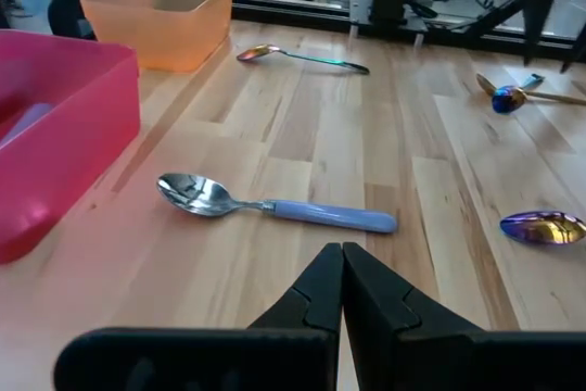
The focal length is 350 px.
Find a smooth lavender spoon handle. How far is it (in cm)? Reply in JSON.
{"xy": [359, 218], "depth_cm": 24.5}
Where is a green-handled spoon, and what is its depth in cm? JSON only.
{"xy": [543, 227], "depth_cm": 24.9}
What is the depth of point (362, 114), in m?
0.374
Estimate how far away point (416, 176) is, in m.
0.300
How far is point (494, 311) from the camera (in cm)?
20.5
